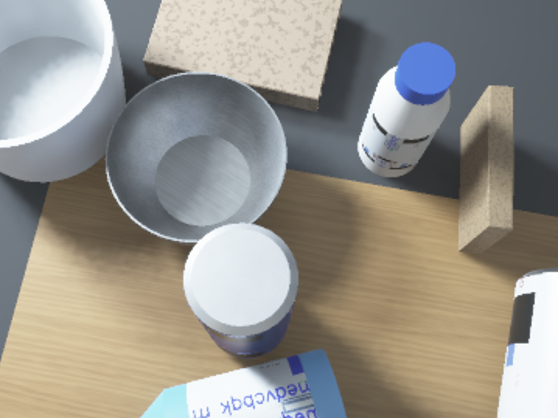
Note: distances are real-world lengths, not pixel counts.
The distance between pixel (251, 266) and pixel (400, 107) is 0.14 metres.
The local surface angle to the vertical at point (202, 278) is 90°.
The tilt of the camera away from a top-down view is 17°.
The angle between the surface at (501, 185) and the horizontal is 0°.
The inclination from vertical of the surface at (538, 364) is 39°.
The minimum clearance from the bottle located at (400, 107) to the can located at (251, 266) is 0.10 metres.
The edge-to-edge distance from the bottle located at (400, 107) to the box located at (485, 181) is 0.03 metres.
